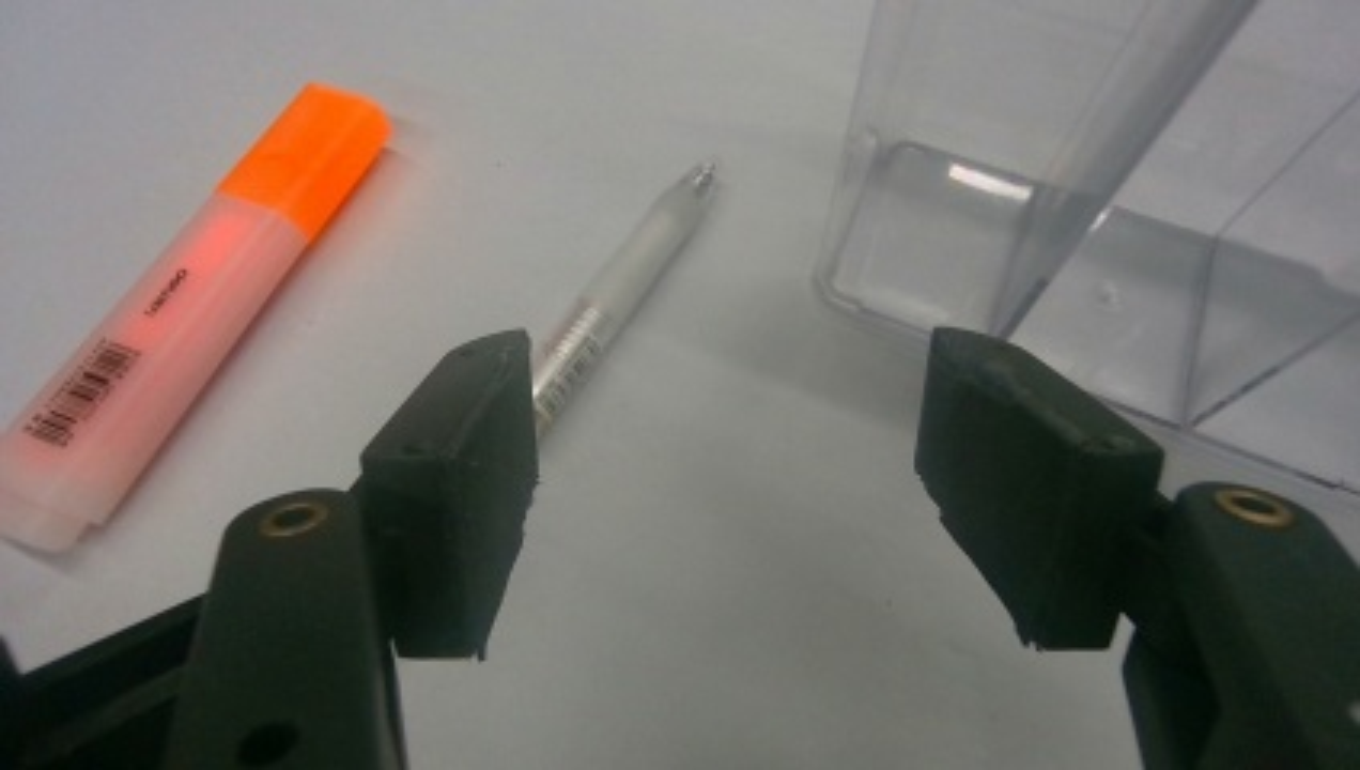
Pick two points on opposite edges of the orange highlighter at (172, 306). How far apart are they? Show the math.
True size ≈ 2.5 cm
Opposite edges: (139, 279), (230, 355)
Size in the image = √((230 - 139)² + (355 - 279)²) = 119 px
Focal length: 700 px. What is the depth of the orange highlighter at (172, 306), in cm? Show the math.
Distance = focal length × true size / size in the image = 700 × 2.5 / 119 = 14.7 cm
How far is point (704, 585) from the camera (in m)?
0.13
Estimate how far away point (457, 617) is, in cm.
7.2
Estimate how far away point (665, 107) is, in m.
0.19
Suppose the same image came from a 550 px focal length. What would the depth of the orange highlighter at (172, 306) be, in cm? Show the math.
Distance = focal length × true size / size in the image = 550 × 2.5 / 119 = 11.6 cm
